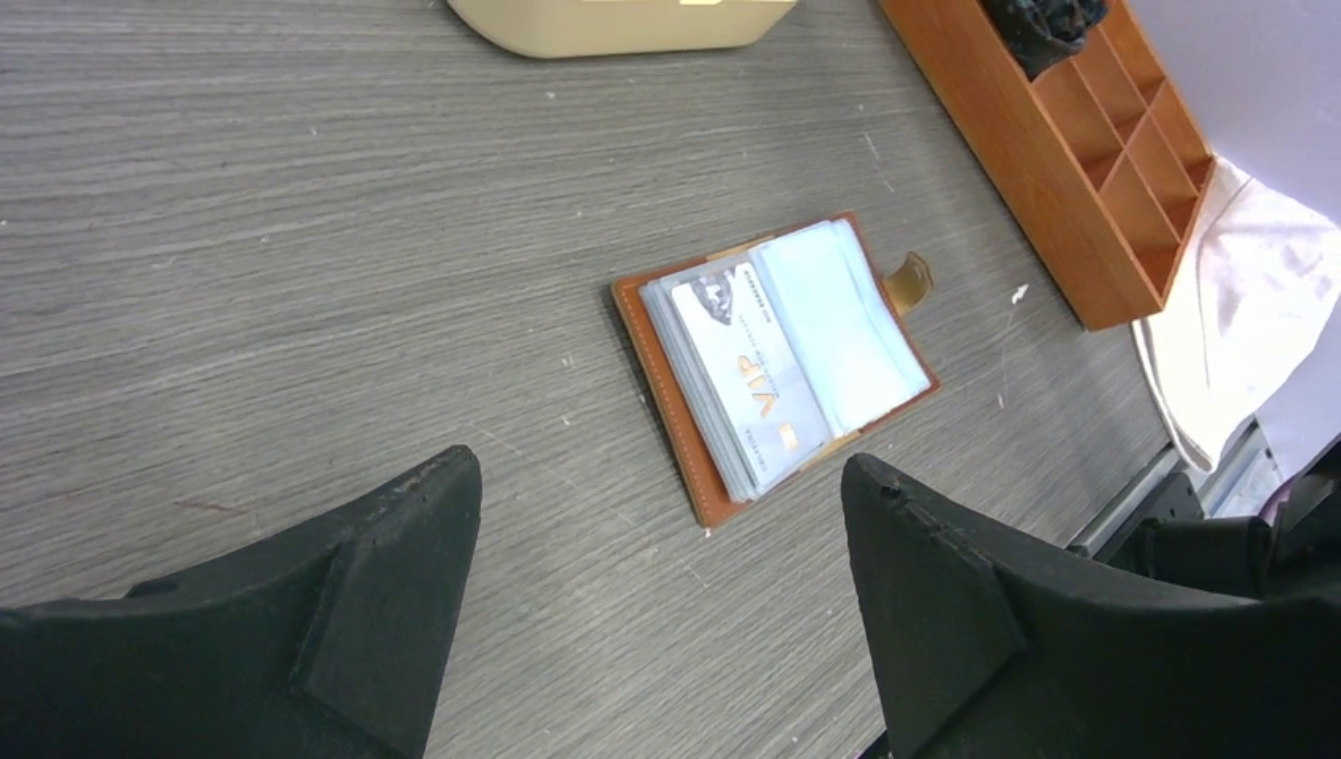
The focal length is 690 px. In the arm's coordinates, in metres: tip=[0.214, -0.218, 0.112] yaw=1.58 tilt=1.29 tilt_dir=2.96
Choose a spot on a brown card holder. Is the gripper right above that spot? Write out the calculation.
Brown card holder: pixel (905, 285)
Going straight down, the gripper lands at: (500, 525)
Gap right in the picture ≈ 0.194 m
Gap up in the picture ≈ 0.136 m
Picture right, in the arm's axes = (cos(yaw), sin(yaw)) = (cos(1.58), sin(1.58)) = (-0.009, 1.000)
Picture up, in the arm's axes = (-sin(yaw), cos(yaw)) = (-1.000, -0.009)
Move = gap right × picture right + gap up × picture up = 0.194 × (-0.009, 1.000) + 0.136 × (-1.000, -0.009) = (-0.138, 0.193) m
Goal = tip + move = (0.214, -0.218) + (-0.138, 0.193) = (0.076, -0.025) m
Length of the move = √((-0.138)² + 0.193²) = 0.237 m
Lined up (within 0.02 m)? 0.237 ≥ 0.02, so no
